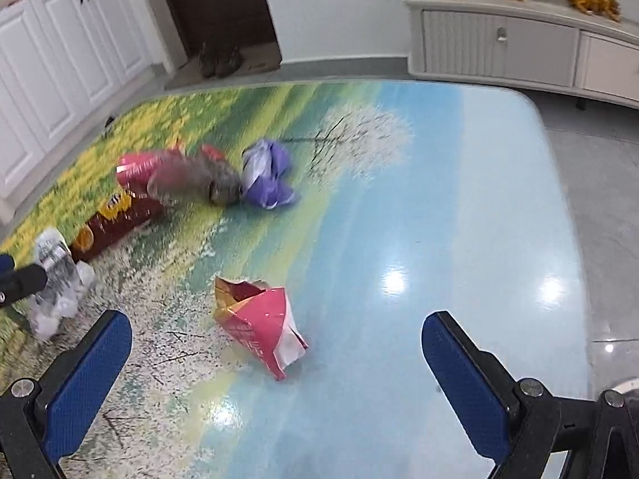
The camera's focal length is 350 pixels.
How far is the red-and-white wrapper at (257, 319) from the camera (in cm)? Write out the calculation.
Real span ~ 3.6 cm
Edge pixels: (237, 341), (285, 291)
Span in the image = sqrt((285 - 237)**2 + (341 - 291)**2) = 69 px
Depth = focal length * real span / span in the image = 350 * 3.6 / 69 = 18.3 cm
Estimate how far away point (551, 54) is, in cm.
79.3
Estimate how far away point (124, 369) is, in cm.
19.2
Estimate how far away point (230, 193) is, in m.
0.268
